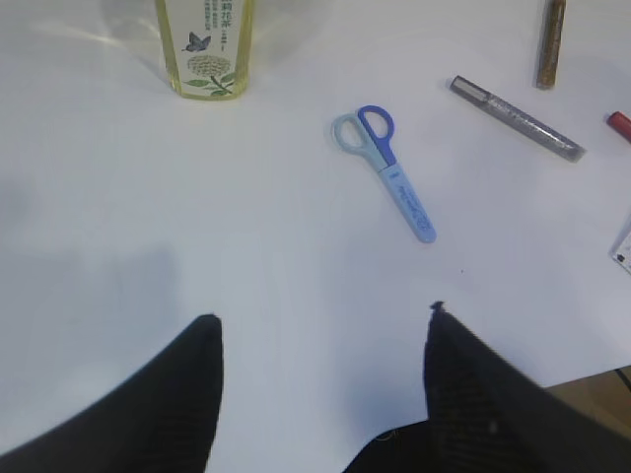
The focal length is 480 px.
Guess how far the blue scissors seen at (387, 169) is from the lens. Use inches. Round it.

~15 inches

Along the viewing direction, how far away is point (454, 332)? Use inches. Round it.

~4 inches

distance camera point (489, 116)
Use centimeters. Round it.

~43 centimeters

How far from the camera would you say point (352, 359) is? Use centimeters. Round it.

~35 centimeters

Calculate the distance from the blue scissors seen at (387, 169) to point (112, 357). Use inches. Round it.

~9 inches

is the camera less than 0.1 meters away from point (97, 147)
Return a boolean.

False

